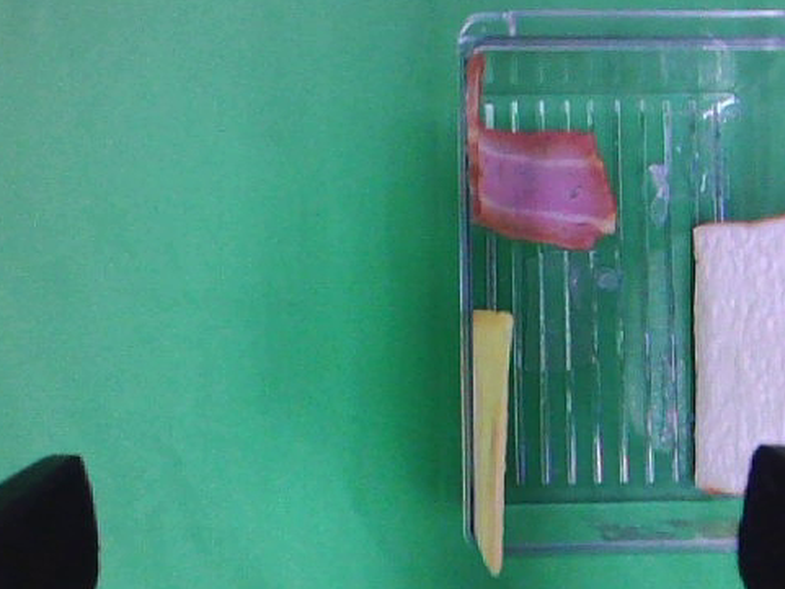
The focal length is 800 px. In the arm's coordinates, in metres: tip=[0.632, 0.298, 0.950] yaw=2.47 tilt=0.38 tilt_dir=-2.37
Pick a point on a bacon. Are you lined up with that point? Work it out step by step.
Bacon: at (539, 185)
Where the gripper would land: (379, 377)
Offset right in the picture ≈ 0.067 m
Offset up in the picture ≈ 0.083 m
Picture right, in the arm's axes = (cos(yaw), sin(yaw)) = (cos(2.47), sin(2.47)) = (-0.783, 0.622)
Picture up, in the arm's axes = (-sin(yaw), cos(yaw)) = (-0.622, -0.783)
Move = offset right × picture right + offset up × picture up = 0.067 × (-0.783, 0.622) + 0.083 × (-0.622, -0.783) = (-0.104, -0.023) m
New position = tip + move = (0.632, 0.298) + (-0.104, -0.023) = (0.528, 0.275) m
Length of the move = √((-0.104)² + (-0.023)²) = 0.107 m
Lined up (within 0.02 m)? 0.107 ≥ 0.02, so no
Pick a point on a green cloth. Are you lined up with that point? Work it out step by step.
Green cloth: at (180, 160)
Where the gripper would land: (379, 377)
Offset right in the picture ≈ -0.085 m
Offset up in the picture ≈ 0.089 m
Picture right, in the arm's axes = (cos(yaw), sin(yaw)) = (cos(2.47), sin(2.47)) = (-0.783, 0.622)
Picture up, in the arm's axes = (-sin(yaw), cos(yaw)) = (-0.622, -0.783)
Move = offset right × picture right + offset up × picture up = -0.085 × (-0.783, 0.622) + 0.089 × (-0.622, -0.783) = (0.011, -0.123) m
New position = tip + move = (0.632, 0.298) + (0.011, -0.123) = (0.643, 0.175) m
Length of the move = √(0.011² + (-0.123)²) = 0.123 m
Lined up (within 0.02 m)? 0.123 ≥ 0.02, so no
